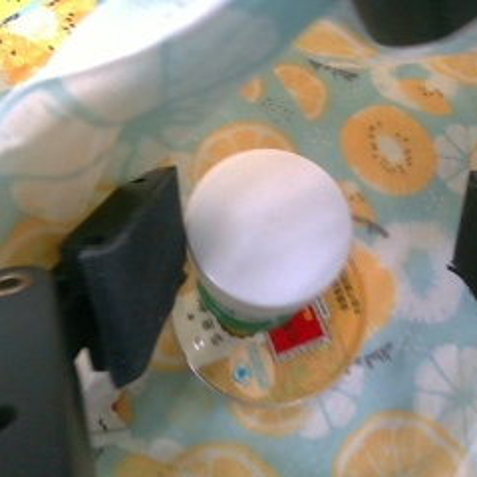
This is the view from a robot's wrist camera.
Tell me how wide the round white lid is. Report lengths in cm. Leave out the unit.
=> 3.8
